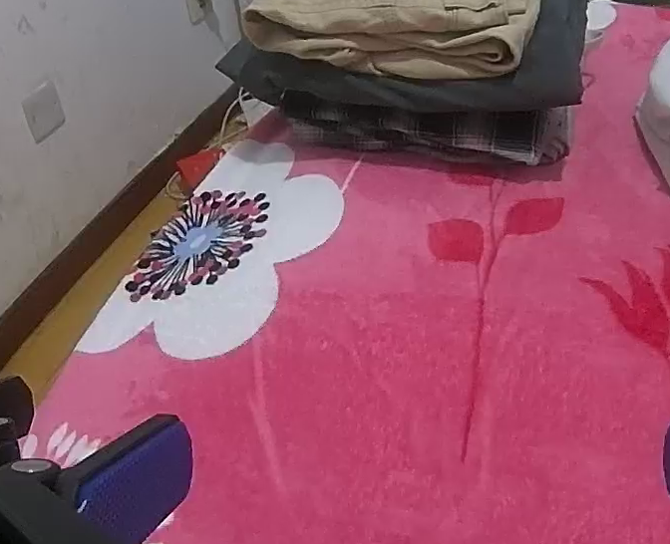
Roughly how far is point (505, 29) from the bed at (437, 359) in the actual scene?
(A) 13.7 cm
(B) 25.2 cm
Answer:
(B) 25.2 cm
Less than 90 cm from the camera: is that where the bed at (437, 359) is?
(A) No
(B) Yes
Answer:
(B) Yes
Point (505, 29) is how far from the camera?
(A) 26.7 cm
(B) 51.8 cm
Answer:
(B) 51.8 cm
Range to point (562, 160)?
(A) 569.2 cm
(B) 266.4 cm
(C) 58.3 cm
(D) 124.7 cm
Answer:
(C) 58.3 cm
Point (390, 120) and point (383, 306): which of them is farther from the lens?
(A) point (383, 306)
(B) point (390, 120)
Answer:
(B) point (390, 120)
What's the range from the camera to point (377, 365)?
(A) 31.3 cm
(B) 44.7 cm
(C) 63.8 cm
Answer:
(B) 44.7 cm
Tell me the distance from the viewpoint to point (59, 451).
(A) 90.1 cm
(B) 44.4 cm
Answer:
(B) 44.4 cm
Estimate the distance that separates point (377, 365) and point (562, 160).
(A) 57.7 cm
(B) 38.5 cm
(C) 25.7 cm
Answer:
(C) 25.7 cm
